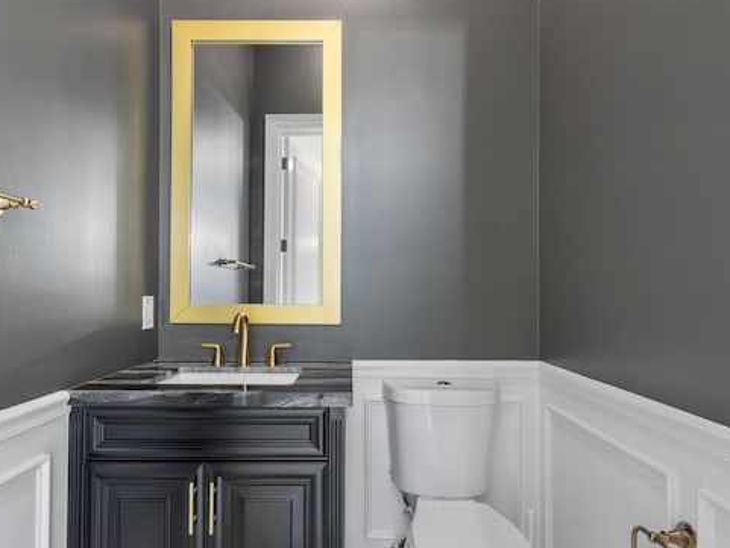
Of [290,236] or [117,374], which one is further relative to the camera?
[290,236]

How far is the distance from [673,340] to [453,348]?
84 centimetres

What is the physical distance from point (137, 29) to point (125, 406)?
123 cm

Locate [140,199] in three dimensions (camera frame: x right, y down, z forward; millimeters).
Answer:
(-762, -250, 1661)

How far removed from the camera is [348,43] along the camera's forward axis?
186cm

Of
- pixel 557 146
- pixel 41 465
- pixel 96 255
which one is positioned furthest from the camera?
pixel 557 146

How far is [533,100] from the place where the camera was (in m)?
1.88

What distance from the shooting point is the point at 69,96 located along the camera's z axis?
1.23 meters

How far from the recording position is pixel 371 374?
71.7 inches

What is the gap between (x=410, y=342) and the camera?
6.03 ft

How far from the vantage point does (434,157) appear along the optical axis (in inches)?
73.3

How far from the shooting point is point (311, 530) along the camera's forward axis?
47.4 inches

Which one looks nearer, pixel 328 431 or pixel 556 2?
pixel 328 431

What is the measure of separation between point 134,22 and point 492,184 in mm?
1342

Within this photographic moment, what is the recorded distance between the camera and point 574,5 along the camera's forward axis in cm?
160

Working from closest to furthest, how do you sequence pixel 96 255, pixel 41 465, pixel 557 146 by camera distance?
pixel 41 465, pixel 96 255, pixel 557 146

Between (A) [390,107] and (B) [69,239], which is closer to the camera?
(B) [69,239]

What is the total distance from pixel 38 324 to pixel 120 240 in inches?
18.3

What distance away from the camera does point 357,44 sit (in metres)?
1.86

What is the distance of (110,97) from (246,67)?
559mm

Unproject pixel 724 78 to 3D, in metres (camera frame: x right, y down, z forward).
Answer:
(0.67, -0.37, 0.97)

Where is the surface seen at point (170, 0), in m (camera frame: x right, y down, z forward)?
(-0.72, -1.01, 1.85)

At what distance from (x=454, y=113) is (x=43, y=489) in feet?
5.61
